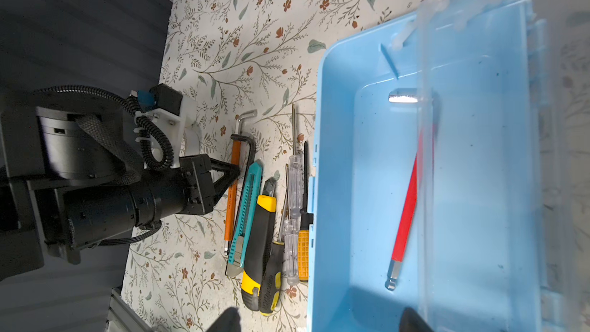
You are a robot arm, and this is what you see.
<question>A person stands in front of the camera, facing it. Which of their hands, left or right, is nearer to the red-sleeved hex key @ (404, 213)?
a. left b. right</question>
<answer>a</answer>
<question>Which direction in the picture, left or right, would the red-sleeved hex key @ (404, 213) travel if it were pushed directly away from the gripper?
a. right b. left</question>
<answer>a</answer>
